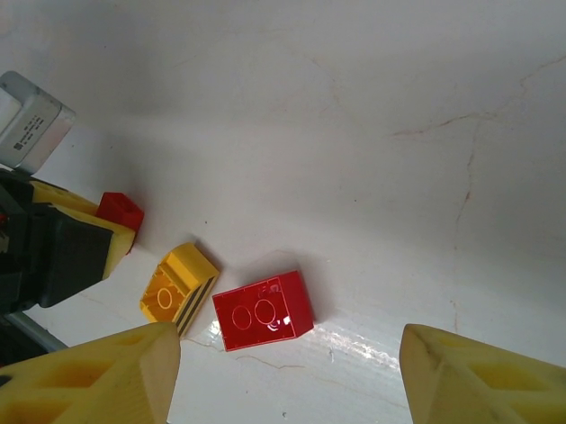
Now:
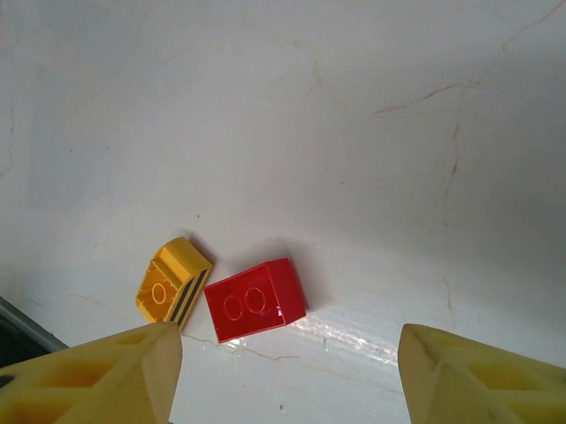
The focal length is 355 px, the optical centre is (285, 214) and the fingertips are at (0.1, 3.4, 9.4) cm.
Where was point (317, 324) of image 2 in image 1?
[323, 336]
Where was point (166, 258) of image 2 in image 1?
[173, 264]
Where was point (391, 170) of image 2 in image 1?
[405, 192]
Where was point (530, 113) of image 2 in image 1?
[543, 149]
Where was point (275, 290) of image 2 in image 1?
[286, 303]
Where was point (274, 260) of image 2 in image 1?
[285, 273]
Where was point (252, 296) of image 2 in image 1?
[262, 308]
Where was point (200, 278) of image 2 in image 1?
[207, 285]
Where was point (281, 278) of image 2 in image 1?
[291, 291]
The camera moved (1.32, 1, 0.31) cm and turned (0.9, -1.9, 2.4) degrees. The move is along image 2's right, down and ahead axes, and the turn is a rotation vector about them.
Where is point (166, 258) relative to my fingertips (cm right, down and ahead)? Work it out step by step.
Match in image 1: (173, 264)
Lens distortion: small
With the camera's turn undone = (173, 264) rotated by (-0.9, 1.9, -2.4) degrees = (188, 274)
Disparity in x = 188 - 166 = 22 px
Pixels from centre = 188 - 285 = -97 px
Depth = (focal length × move right - pixels from centre × move ahead) / disparity = (355 × 1.32 - (-97) × 0.31) / 22 = (468.6 - (-30.07)) / 22 = 498.67 / 22 = 22.7 cm
Right of the camera = (x - centre x) × depth / focal length = (166 - 285) × 22.7 / 355 = -7.6 cm
Down from the camera = (y - centre y) × depth / focal length = (258 - 214) × 22.7 / 355 = 2.8 cm
From the fingertips = (right, down, depth) - fingertips = (-7.6, 2.8, 22.7) - (0.1, 3.4, 9.4) = (-7.7, -0.6, 13.3) cm
Between the fingers? no
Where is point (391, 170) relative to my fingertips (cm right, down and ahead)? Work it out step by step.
Match in image 1: (405, 192)
Lens distortion: small
With the camera's turn undone = (405, 192) rotated by (-0.9, 1.9, -2.4) degrees = (417, 192)
Disparity in x = 417 - 391 = 26 px
Pixels from centre = 417 - 285 = 132 px
Depth = (focal length × move right - pixels from centre × move ahead) / disparity = (355 × 1.32 - 132 × 0.31) / 26 = (468.6 - 40.92) / 26 = 427.68 / 26 = 16.4 cm
Right of the camera = (x - centre x) × depth / focal length = (391 - 285) × 16.4 / 355 = 4.9 cm
Down from the camera = (y - centre y) × depth / focal length = (170 - 214) × 16.4 / 355 = -2.0 cm
From the fingertips = (right, down, depth) - fingertips = (4.9, -2.0, 16.4) - (0.1, 3.4, 9.4) = (4.8, -5.4, 7.0) cm
Between the fingers? no
